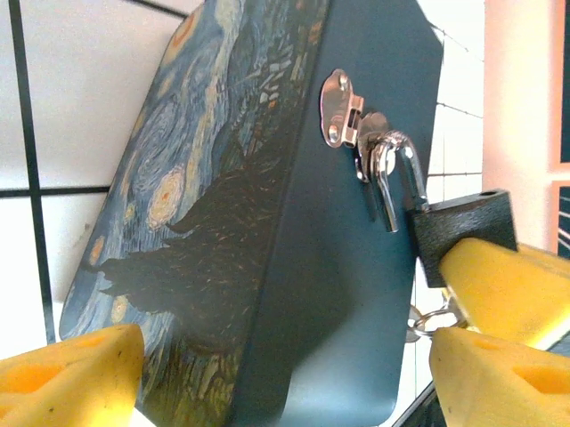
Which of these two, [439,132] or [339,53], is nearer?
[339,53]

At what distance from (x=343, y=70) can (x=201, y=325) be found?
0.078 meters

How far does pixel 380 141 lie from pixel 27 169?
0.495 ft

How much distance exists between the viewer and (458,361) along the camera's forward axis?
0.266 ft

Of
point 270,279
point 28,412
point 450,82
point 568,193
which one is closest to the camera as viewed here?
point 28,412

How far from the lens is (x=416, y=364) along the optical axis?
0.465 m

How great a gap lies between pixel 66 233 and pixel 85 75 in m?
0.077

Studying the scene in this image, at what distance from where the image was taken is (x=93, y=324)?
5.23 inches

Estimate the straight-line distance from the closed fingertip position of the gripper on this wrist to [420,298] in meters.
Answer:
0.424

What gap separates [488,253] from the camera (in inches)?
4.38

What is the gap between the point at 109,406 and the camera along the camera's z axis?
7.6 cm

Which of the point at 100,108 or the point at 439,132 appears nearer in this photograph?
the point at 100,108

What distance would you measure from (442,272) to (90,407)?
109 mm

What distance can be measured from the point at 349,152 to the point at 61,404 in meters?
0.087

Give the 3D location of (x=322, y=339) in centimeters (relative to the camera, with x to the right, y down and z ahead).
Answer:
(1.0, 3.3, 9.3)

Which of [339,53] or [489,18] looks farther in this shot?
[489,18]

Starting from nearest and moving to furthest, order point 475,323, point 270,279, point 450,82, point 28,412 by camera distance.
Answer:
point 28,412, point 270,279, point 475,323, point 450,82

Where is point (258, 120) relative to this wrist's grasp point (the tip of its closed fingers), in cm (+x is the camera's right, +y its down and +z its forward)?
(-0.8, -6.1, 0.5)

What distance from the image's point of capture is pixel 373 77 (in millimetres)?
111

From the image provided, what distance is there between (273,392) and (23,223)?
140 mm

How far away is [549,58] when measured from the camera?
1.985 ft

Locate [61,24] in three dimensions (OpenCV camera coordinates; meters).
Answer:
(-0.103, -0.089, 0.162)

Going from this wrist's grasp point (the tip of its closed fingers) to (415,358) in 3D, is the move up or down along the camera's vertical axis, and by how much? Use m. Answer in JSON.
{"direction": "down", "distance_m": 0.154}

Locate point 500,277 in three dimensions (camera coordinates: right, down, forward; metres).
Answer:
(0.066, 0.019, 0.106)

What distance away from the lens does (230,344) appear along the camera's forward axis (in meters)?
0.077

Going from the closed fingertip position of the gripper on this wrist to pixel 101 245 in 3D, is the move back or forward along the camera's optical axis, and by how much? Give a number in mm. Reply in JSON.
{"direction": "forward", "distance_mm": 64}

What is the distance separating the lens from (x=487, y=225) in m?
0.119
